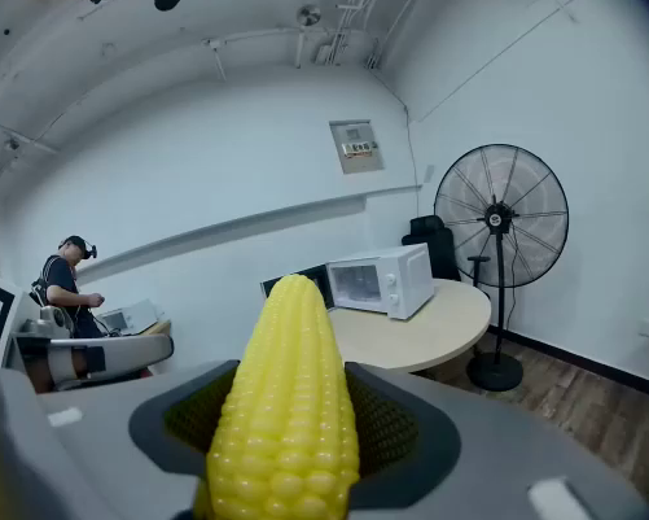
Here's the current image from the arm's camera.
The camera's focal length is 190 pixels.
Q1. What's the range from the camera to pixel x=367, y=346 (meters)?
A1. 0.61 m

Q2. Depth ordering question: pixel x=442, y=254 in front of pixel x=227, y=210 relative to the camera? Write 1 for yes and 0 for no.
A2. 0

Q3. What depth does the camera see pixel x=139, y=193 at (meters)?
A3. 1.27 m

Q4. pixel x=137, y=353 or pixel x=172, y=270 nearer to camera
A4. pixel x=137, y=353

Q5. Let me know the depth of pixel x=416, y=324. Use meters.
A5. 0.68 m

